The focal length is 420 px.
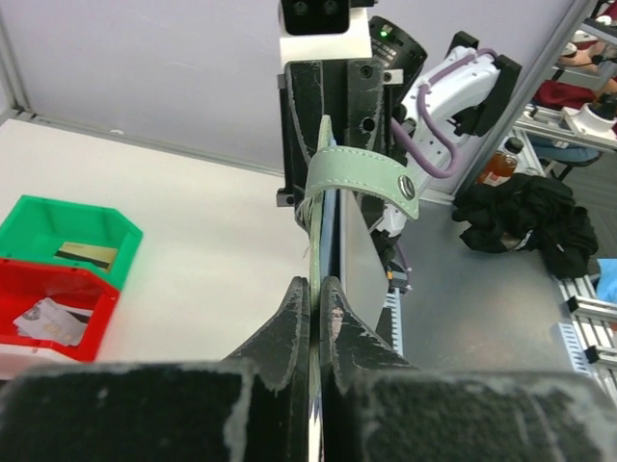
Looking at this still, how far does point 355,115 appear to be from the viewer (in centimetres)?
24.5

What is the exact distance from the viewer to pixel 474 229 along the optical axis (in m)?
0.897

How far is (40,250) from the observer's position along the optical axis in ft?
2.258

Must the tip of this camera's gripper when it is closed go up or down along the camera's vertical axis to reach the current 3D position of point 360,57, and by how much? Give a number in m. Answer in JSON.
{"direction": "up", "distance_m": 0.128}

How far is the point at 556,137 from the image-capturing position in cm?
131.7

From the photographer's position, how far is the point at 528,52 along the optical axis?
2.502 ft

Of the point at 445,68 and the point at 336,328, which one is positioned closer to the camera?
the point at 336,328

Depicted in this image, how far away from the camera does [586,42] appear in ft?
2.974

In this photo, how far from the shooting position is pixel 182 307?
674 mm

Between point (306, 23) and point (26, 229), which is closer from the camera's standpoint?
point (306, 23)

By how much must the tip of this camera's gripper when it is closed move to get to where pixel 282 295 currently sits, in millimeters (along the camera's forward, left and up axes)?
(580, 47, -93)

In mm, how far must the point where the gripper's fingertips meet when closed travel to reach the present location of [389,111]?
155

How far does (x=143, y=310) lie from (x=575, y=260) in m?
0.871

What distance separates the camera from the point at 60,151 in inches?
33.28

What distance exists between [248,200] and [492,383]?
2.769 ft

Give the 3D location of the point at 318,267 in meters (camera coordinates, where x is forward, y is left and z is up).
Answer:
(0.138, -0.003, -0.012)

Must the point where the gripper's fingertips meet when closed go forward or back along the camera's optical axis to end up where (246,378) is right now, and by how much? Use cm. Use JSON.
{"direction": "back", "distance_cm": 11.5}

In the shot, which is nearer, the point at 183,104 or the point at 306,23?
the point at 306,23

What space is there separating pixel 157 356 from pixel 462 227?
2.251ft

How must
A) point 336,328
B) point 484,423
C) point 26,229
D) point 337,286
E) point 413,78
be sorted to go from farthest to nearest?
1. point 26,229
2. point 413,78
3. point 337,286
4. point 336,328
5. point 484,423

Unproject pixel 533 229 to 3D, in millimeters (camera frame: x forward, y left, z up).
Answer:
(911, -503, 3)

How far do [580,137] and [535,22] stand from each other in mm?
752

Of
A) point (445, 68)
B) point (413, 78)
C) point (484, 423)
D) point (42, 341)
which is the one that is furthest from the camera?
point (42, 341)

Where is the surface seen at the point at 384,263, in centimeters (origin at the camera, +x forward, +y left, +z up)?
(69.3, -12.7, -5.4)

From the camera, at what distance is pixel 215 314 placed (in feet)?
2.228

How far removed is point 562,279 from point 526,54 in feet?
1.578

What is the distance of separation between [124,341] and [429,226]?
0.638 meters
